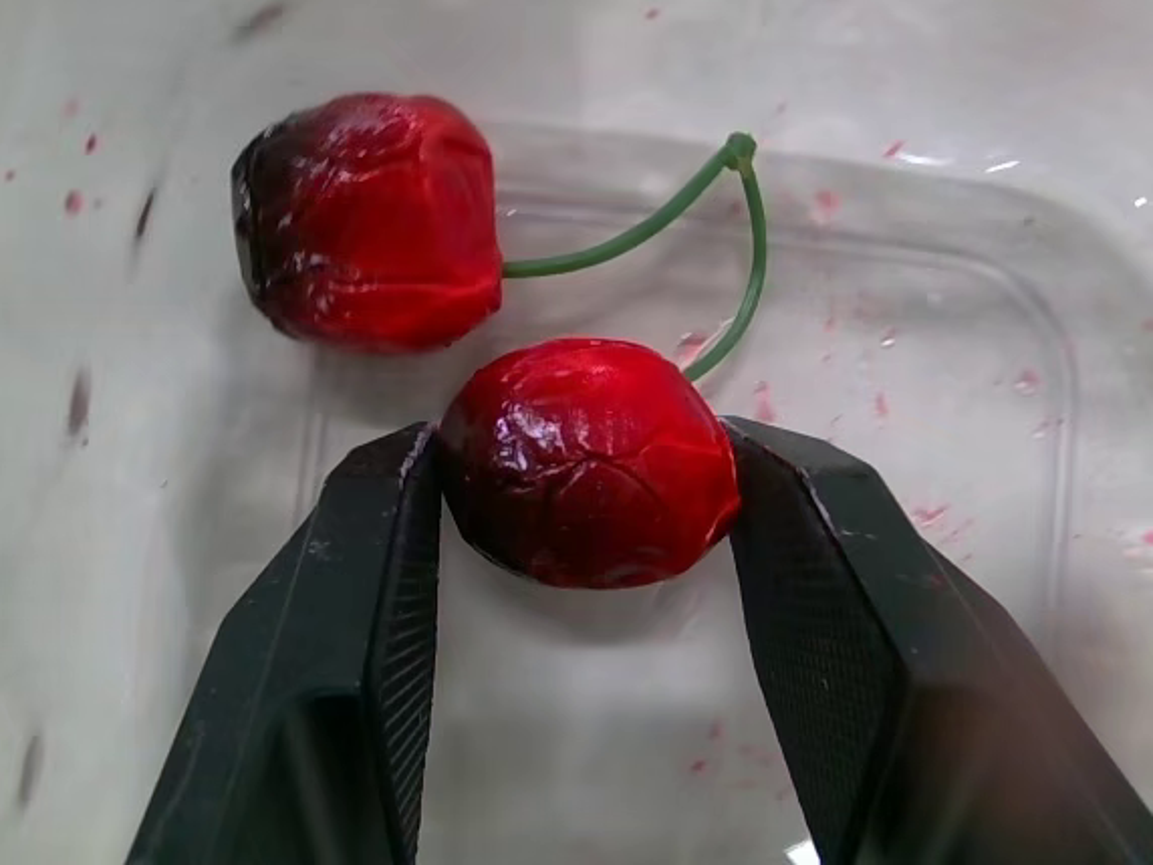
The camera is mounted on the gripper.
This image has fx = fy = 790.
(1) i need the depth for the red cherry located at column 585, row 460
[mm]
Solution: 80
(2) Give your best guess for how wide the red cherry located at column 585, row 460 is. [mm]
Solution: 31
